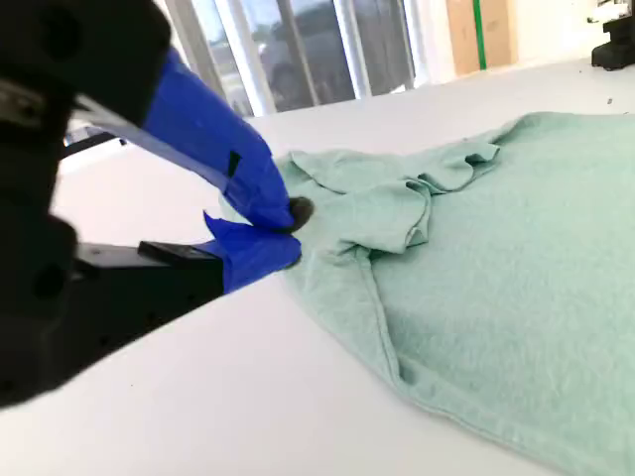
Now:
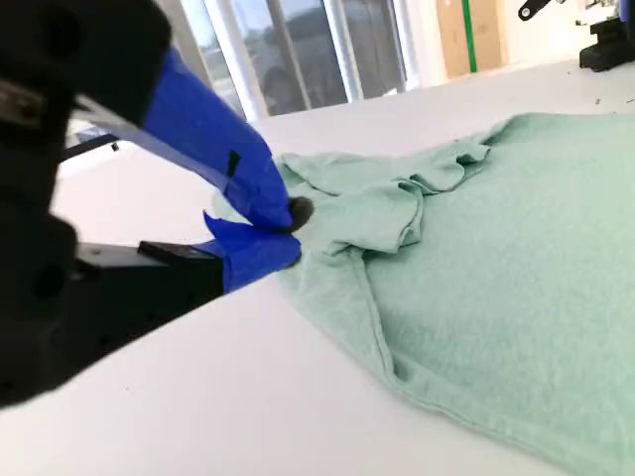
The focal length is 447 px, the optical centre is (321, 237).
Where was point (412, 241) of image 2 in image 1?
[419, 241]
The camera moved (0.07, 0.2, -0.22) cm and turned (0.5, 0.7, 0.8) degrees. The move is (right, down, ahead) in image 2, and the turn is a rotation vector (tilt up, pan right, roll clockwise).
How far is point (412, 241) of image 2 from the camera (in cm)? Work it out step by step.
In image 1: (419, 241)
Lens distortion: small
With the camera's turn undone = (419, 241) rotated by (-0.5, -0.7, -0.8) degrees = (413, 244)
Disparity in y = 244 − 241 = 3 px, too small to triangulate
Depth by eye ≈ 28.9 cm
